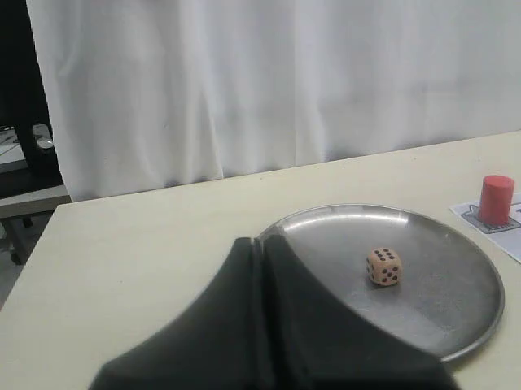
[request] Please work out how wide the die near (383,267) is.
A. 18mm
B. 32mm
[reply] B
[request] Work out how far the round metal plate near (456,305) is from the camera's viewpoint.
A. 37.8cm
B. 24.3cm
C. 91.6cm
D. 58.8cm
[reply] A
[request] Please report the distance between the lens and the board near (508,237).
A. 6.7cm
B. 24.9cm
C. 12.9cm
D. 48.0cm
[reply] D
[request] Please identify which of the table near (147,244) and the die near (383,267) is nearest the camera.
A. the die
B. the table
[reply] A
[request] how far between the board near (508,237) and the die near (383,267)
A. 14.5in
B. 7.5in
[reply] B
